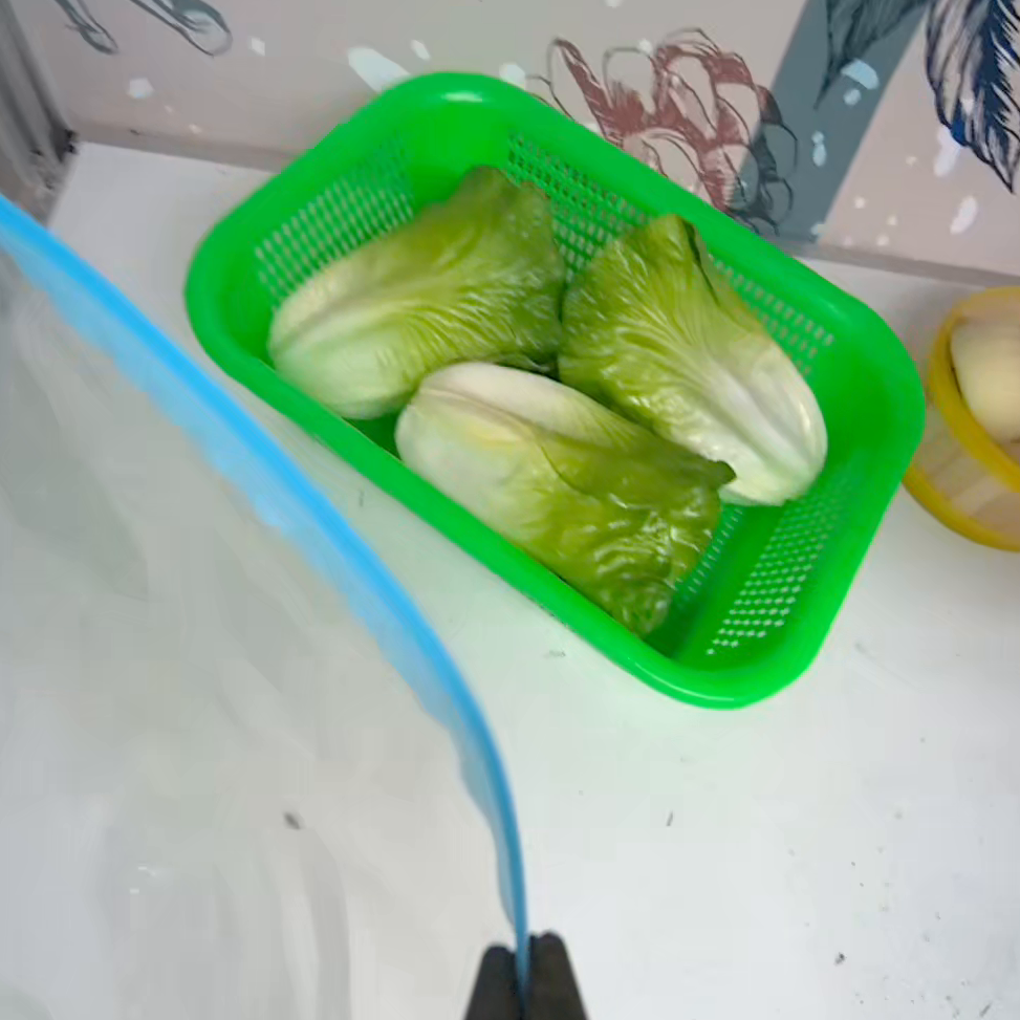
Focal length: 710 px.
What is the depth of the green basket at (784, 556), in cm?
38.4
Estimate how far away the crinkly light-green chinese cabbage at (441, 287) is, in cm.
39.8
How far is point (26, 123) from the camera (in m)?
0.525
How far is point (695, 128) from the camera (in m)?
0.547
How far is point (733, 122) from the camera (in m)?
0.543
